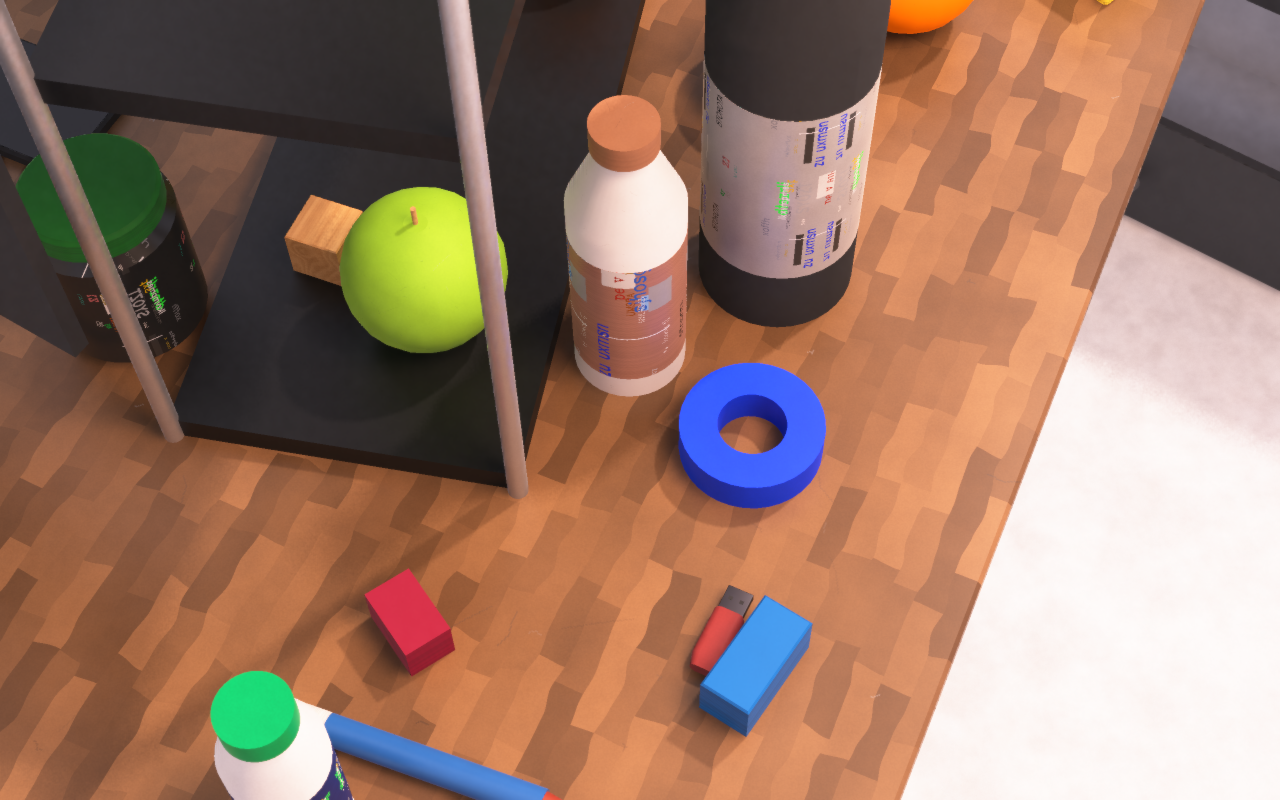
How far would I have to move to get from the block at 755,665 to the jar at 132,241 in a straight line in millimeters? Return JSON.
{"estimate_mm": 331}

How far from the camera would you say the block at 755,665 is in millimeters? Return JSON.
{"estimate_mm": 768}

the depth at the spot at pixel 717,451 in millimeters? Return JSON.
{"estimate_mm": 832}

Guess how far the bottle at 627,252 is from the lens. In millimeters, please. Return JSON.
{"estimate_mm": 775}

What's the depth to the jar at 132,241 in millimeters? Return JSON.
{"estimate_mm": 815}

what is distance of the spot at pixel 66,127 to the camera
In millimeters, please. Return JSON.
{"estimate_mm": 953}

